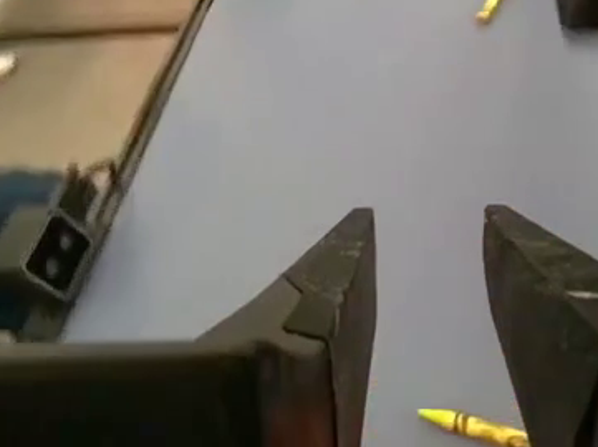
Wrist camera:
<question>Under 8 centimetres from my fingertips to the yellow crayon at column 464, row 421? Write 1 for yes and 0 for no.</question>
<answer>0</answer>
